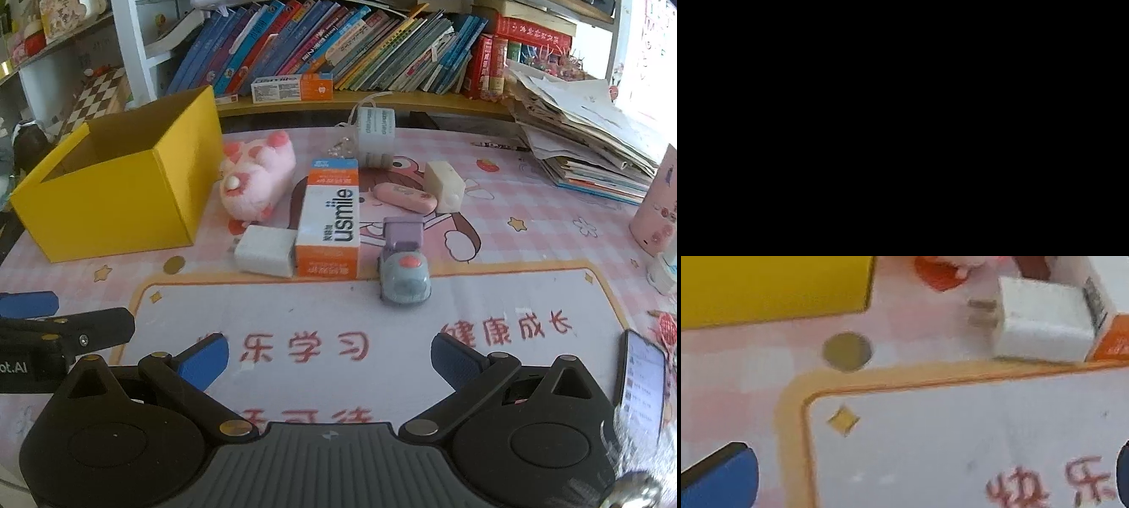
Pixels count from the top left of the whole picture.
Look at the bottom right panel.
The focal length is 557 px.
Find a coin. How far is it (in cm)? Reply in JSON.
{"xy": [847, 352], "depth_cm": 28.4}
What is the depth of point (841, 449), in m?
0.244
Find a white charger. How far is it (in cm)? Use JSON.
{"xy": [1039, 320], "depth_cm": 28.9}
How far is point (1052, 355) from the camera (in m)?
0.299
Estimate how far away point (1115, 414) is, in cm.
28.7
